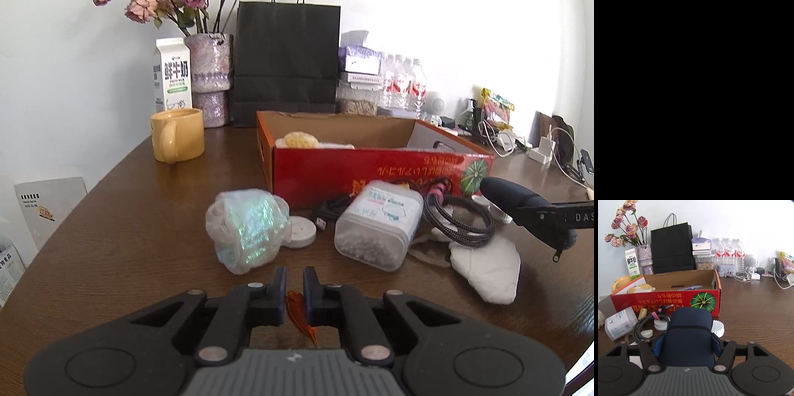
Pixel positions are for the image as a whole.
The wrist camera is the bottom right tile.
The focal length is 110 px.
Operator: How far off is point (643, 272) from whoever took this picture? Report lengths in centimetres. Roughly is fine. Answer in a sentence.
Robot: In camera coordinates, point (643, 272) has a depth of 71 centimetres.
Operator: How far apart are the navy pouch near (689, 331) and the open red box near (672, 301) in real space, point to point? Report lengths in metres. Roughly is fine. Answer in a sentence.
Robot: Measured point to point, the navy pouch near (689, 331) and the open red box near (672, 301) are 0.15 metres apart.
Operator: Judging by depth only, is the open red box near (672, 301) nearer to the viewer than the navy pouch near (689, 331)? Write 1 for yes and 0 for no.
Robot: 0
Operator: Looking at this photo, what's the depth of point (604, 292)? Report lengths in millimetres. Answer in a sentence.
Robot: Seen from the camera, point (604, 292) lies at a depth of 987 millimetres.
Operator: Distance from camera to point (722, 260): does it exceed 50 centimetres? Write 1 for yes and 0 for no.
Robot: 1
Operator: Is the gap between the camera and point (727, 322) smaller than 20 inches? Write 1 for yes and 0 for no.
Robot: 1
